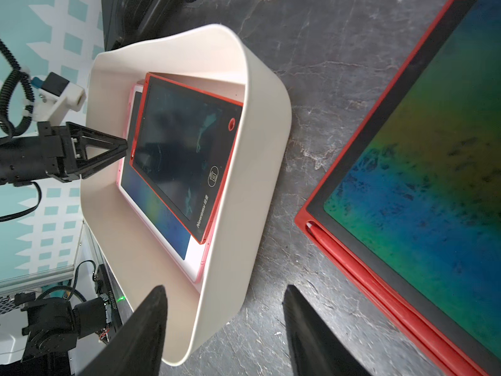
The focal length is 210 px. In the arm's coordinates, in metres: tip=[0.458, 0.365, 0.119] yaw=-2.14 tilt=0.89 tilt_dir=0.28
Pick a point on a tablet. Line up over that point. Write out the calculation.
Tablet: pixel (416, 212)
Spot straight below the gripper: (314, 258)
Gap right in the image ≈ 0.064 m
Gap up in the image ≈ 0.037 m
Image right, in the arm's axes = (cos(yaw), sin(yaw)) = (cos(-2.14), sin(-2.14)) = (-0.539, -0.842)
Image up, in the arm's axes = (-sin(yaw), cos(yaw)) = (0.842, -0.539)
Move = gap right × image right + gap up × image up = 0.064 × (-0.539, -0.842) + 0.037 × (0.842, -0.539) = (-0.003, -0.074) m
New position = tip + move = (0.458, 0.365) + (-0.003, -0.074) = (0.455, 0.291) m
Distance to move = √((-0.003)² + (-0.074)²) = 0.074 m
Lined up before the move (within 0.02 m)? 0.074 ≥ 0.02, so no
